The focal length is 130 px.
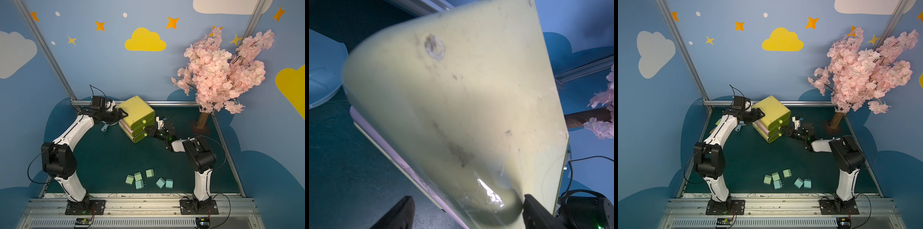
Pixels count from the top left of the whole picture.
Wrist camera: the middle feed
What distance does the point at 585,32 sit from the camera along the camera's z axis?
36.4cm

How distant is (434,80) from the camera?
0.053m

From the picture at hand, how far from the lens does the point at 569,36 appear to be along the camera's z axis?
37.8cm

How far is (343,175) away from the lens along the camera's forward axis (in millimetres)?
202

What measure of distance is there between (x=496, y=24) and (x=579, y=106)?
70.6 cm

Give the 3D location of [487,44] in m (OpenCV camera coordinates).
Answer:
(0.015, -0.036, 0.072)

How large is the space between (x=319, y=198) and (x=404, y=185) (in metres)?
0.108

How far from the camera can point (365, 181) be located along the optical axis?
216 mm

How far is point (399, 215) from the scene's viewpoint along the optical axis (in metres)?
0.072

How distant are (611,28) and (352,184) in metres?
0.701

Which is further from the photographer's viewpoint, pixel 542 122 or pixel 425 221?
pixel 425 221

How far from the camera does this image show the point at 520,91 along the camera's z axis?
0.315ft

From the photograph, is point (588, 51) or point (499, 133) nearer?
point (499, 133)

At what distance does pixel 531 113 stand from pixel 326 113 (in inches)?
10.85

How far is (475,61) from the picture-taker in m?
0.065

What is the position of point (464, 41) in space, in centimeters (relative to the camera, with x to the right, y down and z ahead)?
(0.2, -3.2, 6.2)

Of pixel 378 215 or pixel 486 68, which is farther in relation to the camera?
pixel 378 215
